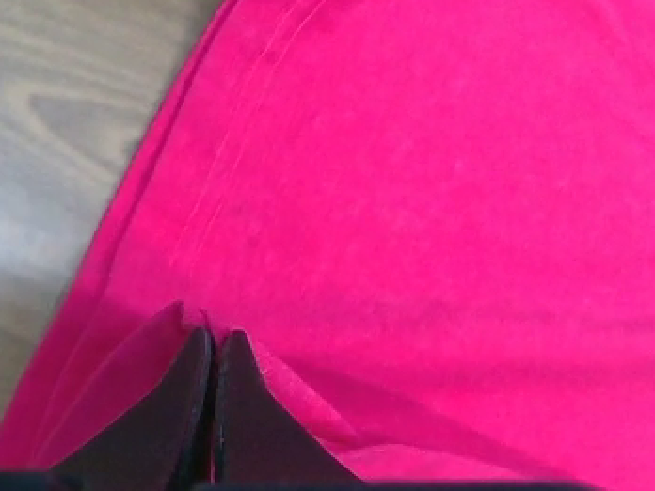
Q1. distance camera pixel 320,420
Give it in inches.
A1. Approximately 8.3 inches.

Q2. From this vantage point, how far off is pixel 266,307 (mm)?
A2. Approximately 208 millimeters.

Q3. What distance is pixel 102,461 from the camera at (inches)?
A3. Approximately 3.1 inches.

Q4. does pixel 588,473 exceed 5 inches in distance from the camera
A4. Yes.

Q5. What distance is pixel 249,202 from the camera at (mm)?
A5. Approximately 210 millimeters.

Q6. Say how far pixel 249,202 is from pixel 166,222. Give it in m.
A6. Approximately 0.025 meters.

